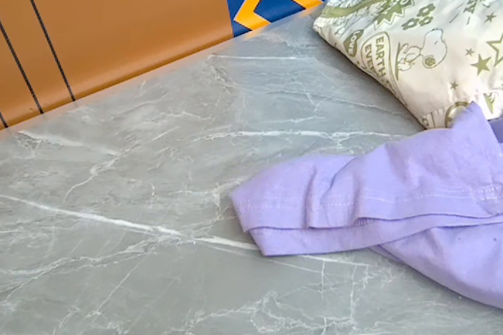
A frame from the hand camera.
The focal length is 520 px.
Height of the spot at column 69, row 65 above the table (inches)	0.7
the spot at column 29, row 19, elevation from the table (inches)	3.1
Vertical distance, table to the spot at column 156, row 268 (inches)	0.0
